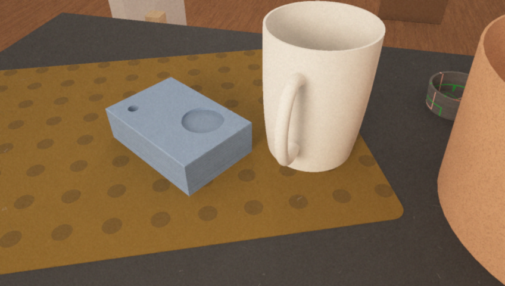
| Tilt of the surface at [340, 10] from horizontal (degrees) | 90 deg |
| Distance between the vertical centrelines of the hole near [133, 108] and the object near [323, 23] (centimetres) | 16 cm |
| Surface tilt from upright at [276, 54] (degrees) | 0 deg |
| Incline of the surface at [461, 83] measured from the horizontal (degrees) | 83 deg |
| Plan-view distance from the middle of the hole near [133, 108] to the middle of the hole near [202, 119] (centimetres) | 7 cm |
